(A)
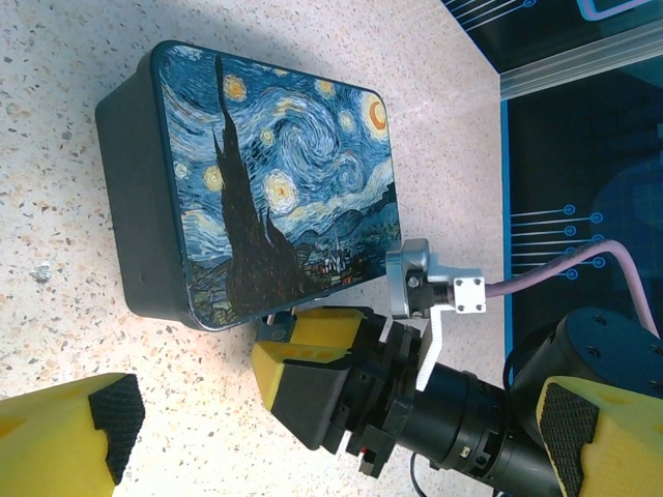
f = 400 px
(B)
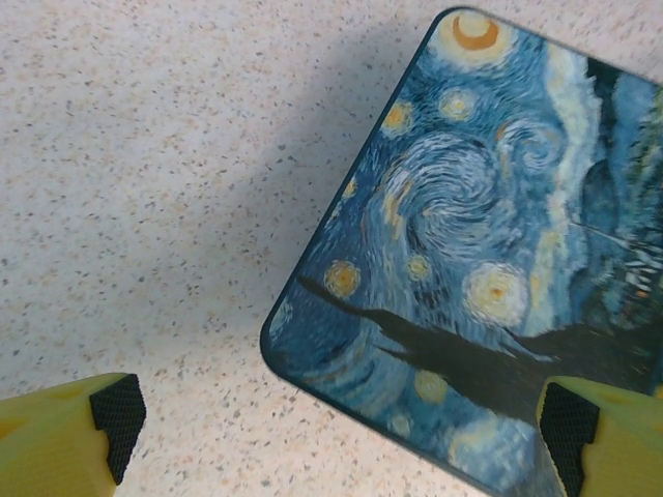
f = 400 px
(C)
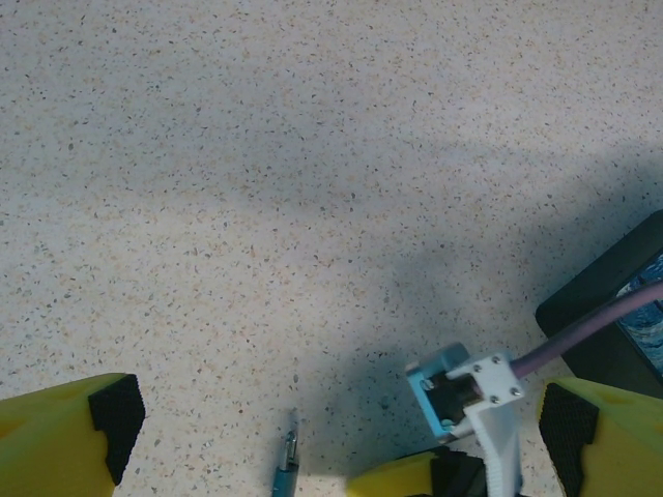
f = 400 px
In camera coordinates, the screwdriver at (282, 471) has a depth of twenty-six centimetres.
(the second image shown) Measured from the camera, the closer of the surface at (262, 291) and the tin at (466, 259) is the tin at (466, 259).
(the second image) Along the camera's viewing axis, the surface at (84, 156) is twenty-four centimetres out.
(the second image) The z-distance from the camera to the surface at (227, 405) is twenty centimetres.
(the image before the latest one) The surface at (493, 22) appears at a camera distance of seventeen centimetres.
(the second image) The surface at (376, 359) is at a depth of fourteen centimetres.
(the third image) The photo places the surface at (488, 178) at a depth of thirty-four centimetres.
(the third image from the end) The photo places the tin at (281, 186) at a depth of twenty-one centimetres.
